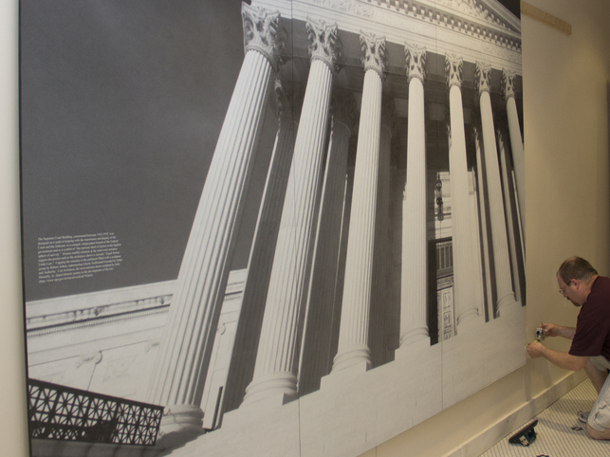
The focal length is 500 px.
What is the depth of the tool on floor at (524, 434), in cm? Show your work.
Edge pixels: (508, 442), (537, 420)
True size ≈ 20.3 cm
Size in pixels = √((537 − 508)² + (442 − 420)²) = 36 px
Distance = focal length × true size / size in pixels = 500 × 20.3 / 36 = 281.9 cm
